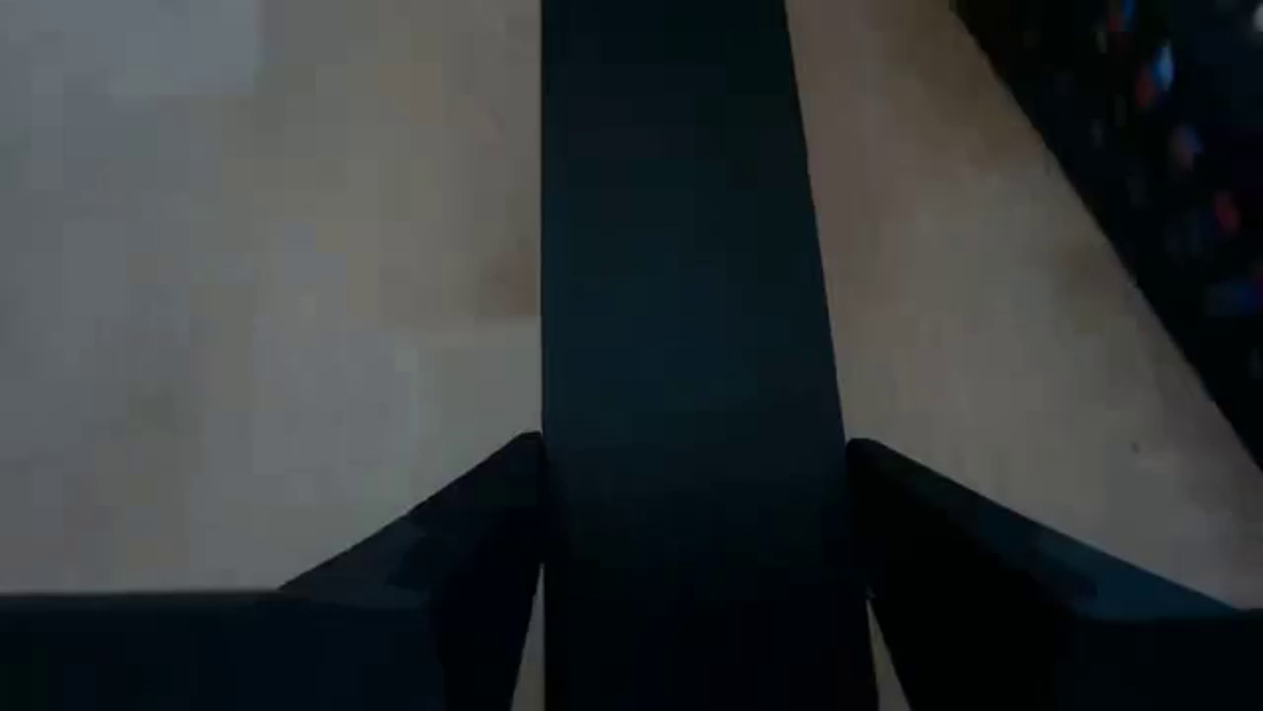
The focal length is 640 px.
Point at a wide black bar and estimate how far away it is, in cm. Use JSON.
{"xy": [707, 595], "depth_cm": 9.0}
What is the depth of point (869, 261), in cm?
16.6
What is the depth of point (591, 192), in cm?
10.6
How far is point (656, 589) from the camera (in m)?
0.091
